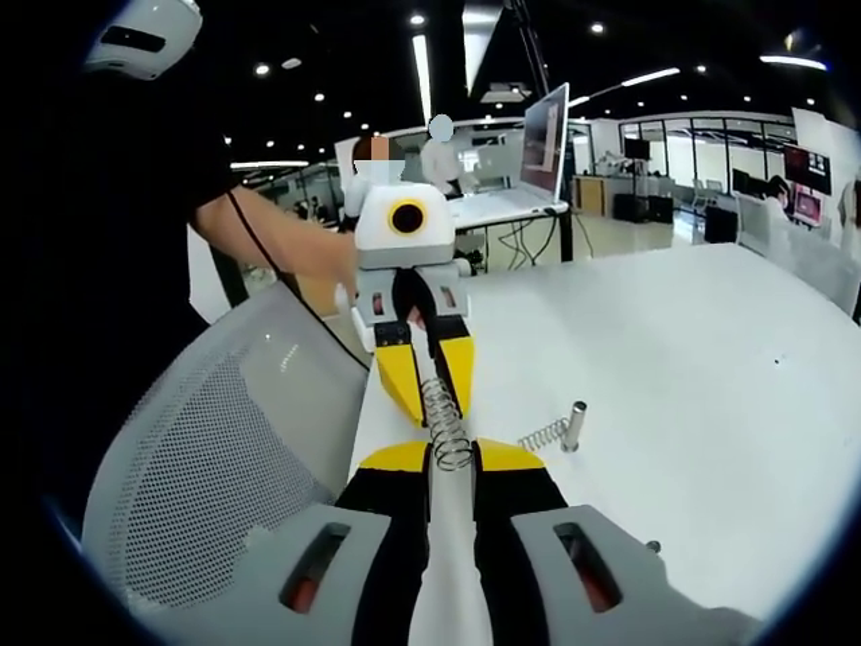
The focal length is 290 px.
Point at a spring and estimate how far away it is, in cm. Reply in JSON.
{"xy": [450, 443], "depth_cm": 12.2}
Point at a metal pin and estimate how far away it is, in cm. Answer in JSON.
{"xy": [579, 411], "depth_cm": 19.4}
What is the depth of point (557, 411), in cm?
26.6
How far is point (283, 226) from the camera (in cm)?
29.3
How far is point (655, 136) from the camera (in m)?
3.46
